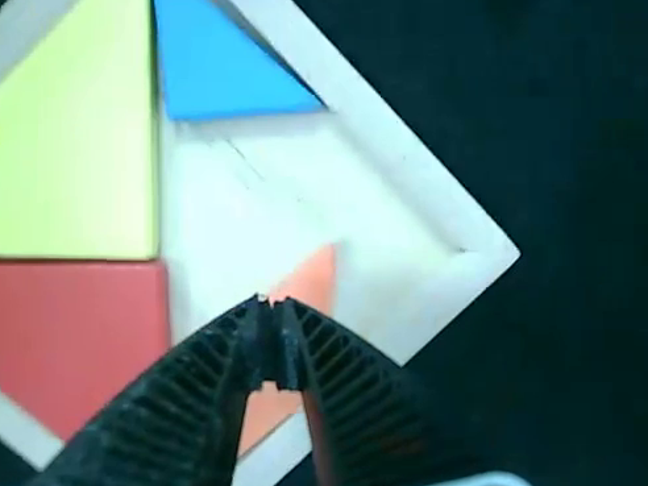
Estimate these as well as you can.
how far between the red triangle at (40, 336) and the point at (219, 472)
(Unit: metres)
It's about 0.075 m.

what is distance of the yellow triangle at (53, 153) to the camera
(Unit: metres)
I'd estimate 0.139 m.

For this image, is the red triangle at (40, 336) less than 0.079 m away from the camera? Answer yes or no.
No

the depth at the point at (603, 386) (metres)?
0.168 m from the camera.

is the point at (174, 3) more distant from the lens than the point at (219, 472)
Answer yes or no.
Yes

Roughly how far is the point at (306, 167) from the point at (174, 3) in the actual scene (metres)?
Estimated: 0.048 m.

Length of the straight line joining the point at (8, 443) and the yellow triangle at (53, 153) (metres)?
approx 0.074 m

